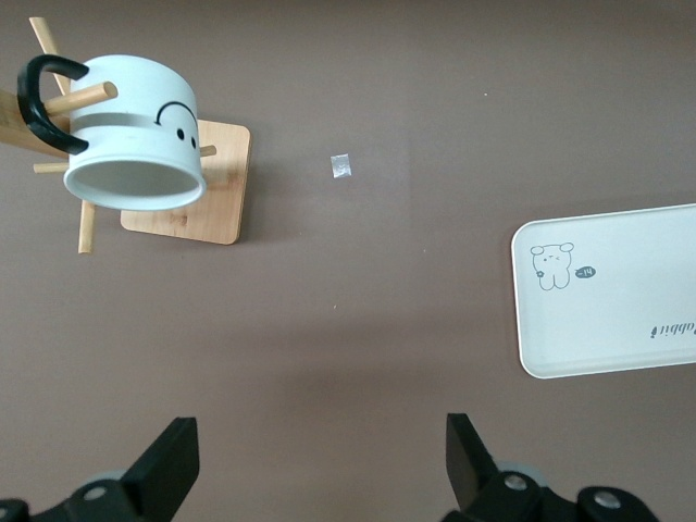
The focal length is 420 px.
> Shift the hand to face the white cup: how much over and up or down in cm? Roughly is fine.
You'd go 13 cm left and 13 cm up.
> Tool tip moves 20 cm along its heading. Still short of the white cup afterwards?
no
